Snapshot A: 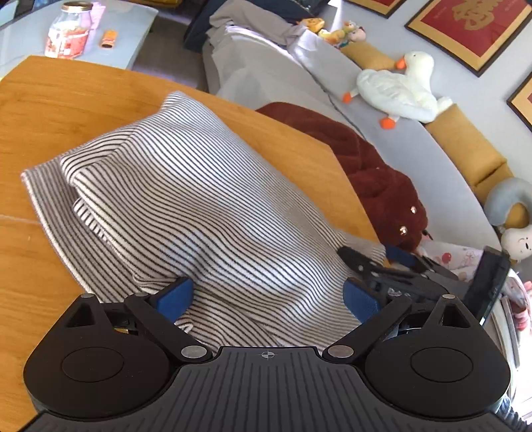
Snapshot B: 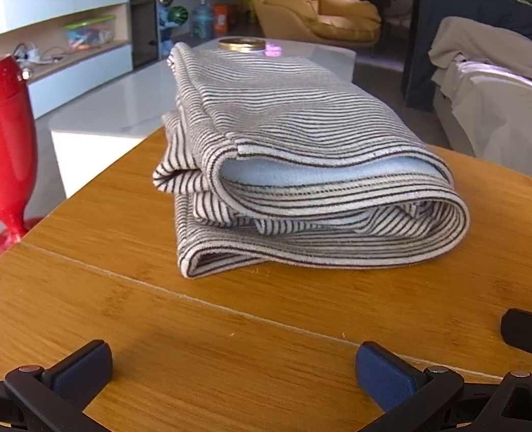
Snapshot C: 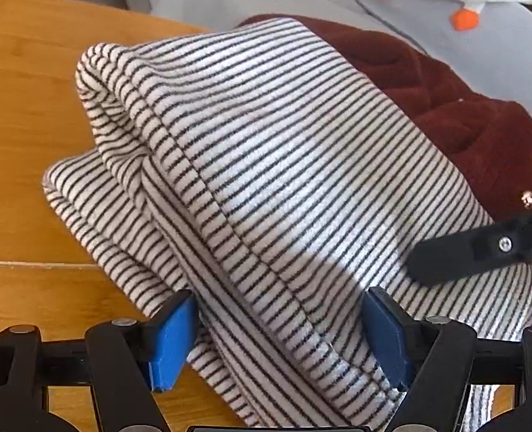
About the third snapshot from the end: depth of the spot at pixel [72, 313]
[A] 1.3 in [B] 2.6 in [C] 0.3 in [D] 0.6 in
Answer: B
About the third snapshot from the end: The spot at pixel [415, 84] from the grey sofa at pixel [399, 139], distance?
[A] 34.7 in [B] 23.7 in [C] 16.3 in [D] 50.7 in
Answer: C
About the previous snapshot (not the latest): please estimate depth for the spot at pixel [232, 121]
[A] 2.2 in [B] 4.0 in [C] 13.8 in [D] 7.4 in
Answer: D
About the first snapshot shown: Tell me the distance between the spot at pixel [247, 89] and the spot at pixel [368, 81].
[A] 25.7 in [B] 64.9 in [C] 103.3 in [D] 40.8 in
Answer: A
